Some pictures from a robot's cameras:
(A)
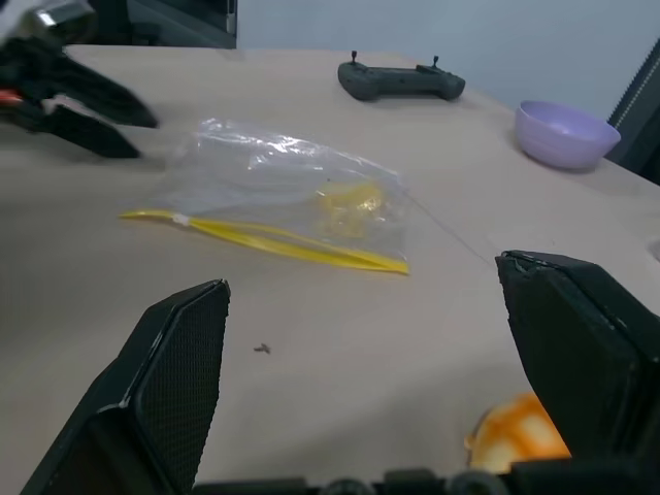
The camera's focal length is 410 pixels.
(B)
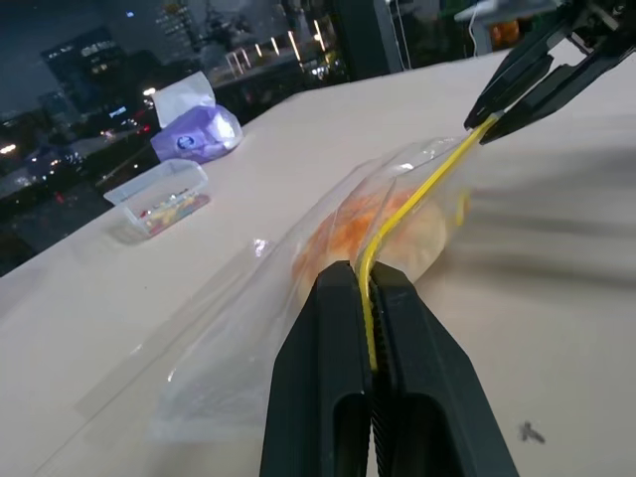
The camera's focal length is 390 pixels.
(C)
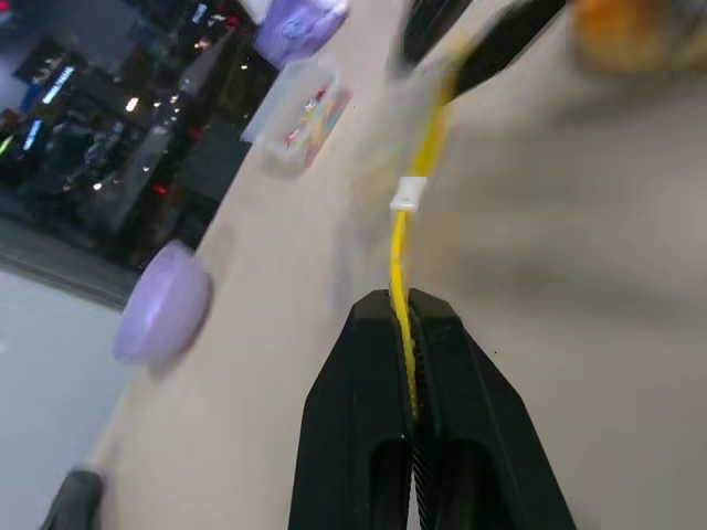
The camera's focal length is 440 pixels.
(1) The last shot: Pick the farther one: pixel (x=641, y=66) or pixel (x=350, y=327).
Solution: pixel (x=641, y=66)
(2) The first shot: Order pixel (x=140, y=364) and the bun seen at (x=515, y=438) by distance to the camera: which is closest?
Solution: pixel (x=140, y=364)
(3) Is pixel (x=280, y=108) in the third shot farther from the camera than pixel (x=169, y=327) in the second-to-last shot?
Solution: yes
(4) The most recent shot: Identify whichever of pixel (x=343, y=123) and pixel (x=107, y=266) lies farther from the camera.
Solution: pixel (x=107, y=266)
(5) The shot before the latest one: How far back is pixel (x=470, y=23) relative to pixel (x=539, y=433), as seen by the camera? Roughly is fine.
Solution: around 86cm
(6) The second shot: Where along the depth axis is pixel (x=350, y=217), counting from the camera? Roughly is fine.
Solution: around 20cm
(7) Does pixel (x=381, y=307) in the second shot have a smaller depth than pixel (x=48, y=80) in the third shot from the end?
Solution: yes
